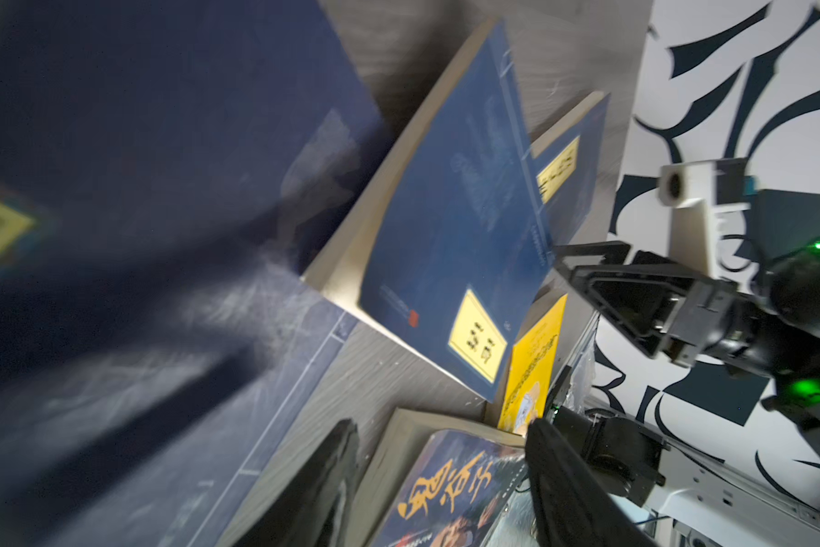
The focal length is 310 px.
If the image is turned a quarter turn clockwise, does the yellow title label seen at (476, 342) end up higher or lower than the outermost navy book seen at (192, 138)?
Lower.

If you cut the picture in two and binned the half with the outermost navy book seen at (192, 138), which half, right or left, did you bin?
Left.

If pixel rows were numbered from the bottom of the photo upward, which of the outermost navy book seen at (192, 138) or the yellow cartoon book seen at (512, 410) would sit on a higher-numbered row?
The outermost navy book.

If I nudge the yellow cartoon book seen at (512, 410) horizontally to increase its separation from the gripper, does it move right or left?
Right.

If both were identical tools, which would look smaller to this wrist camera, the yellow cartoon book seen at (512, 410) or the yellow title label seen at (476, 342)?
The yellow cartoon book.

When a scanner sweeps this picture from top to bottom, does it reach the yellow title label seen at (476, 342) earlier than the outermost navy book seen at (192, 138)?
No.

